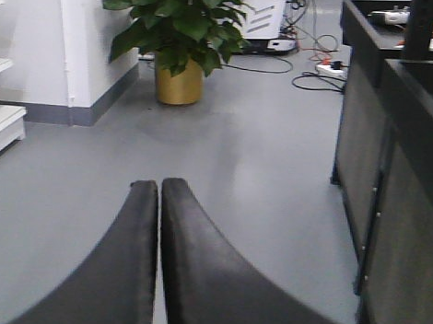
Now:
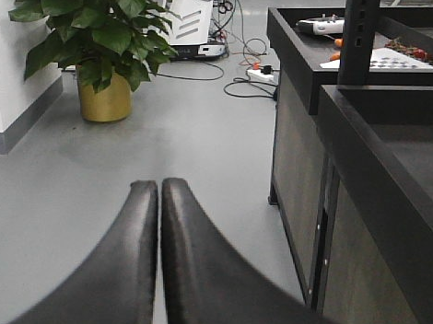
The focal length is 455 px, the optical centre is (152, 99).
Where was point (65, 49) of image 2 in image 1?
[148, 36]
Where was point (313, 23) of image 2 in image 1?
[385, 13]
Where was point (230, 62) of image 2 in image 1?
[300, 57]
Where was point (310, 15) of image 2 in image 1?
[384, 7]
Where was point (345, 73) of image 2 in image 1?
[408, 49]
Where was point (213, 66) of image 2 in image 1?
[282, 60]
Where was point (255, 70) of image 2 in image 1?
[325, 65]
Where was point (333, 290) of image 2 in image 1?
[386, 239]
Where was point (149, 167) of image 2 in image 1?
[218, 146]
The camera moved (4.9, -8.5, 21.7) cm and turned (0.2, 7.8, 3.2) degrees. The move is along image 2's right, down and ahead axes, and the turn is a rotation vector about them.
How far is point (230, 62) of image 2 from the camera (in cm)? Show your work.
In image 1: (300, 57)
Lens distortion: small
Without the rotation = (300, 57) rotated by (-0.2, -7.8, -3.2) degrees = (232, 54)
Disparity in y = 54 − 62 = -8 px, too small to triangulate
Estimated depth ≈ 374.8 cm
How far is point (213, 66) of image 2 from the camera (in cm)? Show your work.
In image 1: (282, 60)
Lens distortion: small
Without the rotation = (282, 60) rotated by (-0.2, -7.8, -3.2) degrees = (215, 57)
Disparity in y = 57 − 66 = -9 px, too small to triangulate
Estimated depth ≈ 362.1 cm
